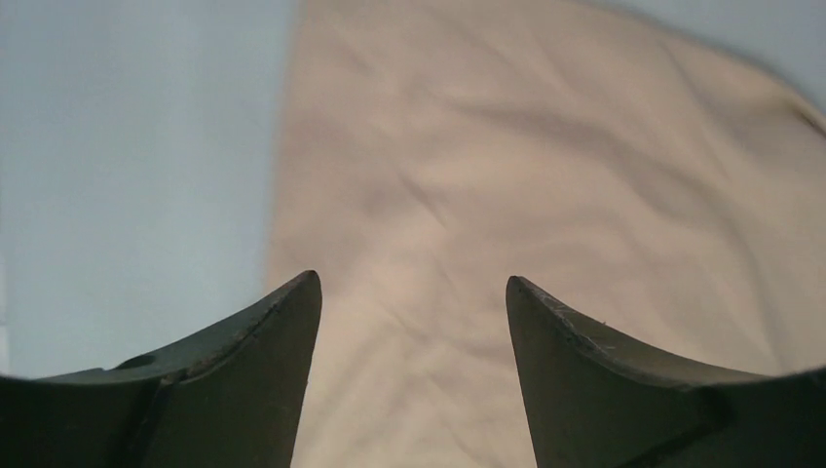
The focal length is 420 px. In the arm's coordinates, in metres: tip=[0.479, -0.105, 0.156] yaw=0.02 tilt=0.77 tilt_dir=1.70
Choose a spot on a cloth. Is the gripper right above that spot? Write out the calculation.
Cloth: pixel (526, 138)
Where the gripper would land: (434, 239)
Error right in the image ≈ 0.060 m
Error up in the image ≈ 0.066 m
Image right, in the arm's axes = (cos(yaw), sin(yaw)) = (cos(0.02), sin(0.02)) = (1.000, 0.020)
Image up, in the arm's axes = (-sin(yaw), cos(yaw)) = (-0.020, 1.000)
Move = error right * image right + error up * image up = 0.060 * (1.000, 0.020) + 0.066 * (-0.020, 1.000) = (0.059, 0.067) m
Target = tip + move = (0.479, -0.105) + (0.059, 0.067) = (0.538, -0.038) m
Length of the move = sqrt(0.059^2 + 0.067^2) = 0.089 m
Lined up (within 0.02 m)? 0.089 >= 0.02, so no
